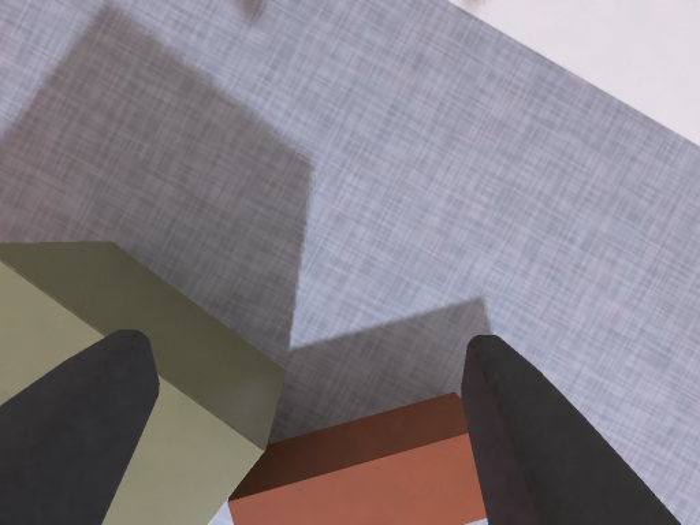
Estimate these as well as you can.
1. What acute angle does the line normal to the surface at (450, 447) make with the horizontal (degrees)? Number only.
89
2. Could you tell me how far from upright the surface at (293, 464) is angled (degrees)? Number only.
0
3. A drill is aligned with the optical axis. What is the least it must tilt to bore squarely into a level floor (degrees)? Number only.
5
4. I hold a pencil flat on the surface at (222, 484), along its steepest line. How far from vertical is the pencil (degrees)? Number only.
90
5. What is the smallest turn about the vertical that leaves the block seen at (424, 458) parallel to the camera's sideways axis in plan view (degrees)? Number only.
15
